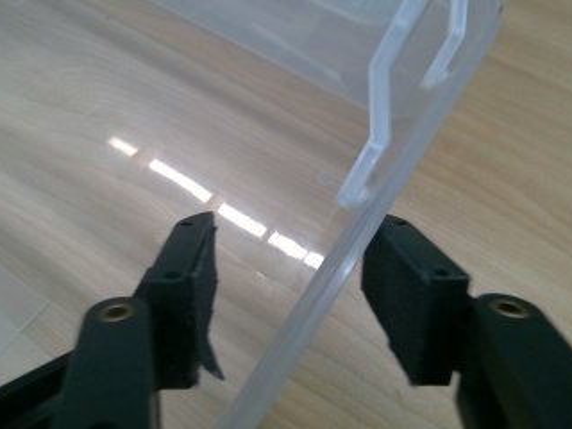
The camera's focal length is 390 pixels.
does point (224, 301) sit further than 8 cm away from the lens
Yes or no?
Yes.
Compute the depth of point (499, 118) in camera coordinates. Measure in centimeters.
Roughly 24.8 cm.
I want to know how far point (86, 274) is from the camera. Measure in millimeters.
Roughly 171 mm.
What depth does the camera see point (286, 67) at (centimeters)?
Roughly 25.2 cm.
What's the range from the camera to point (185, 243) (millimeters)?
Roughly 84 mm.
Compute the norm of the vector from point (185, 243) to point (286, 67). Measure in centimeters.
Roughly 19.8 cm.
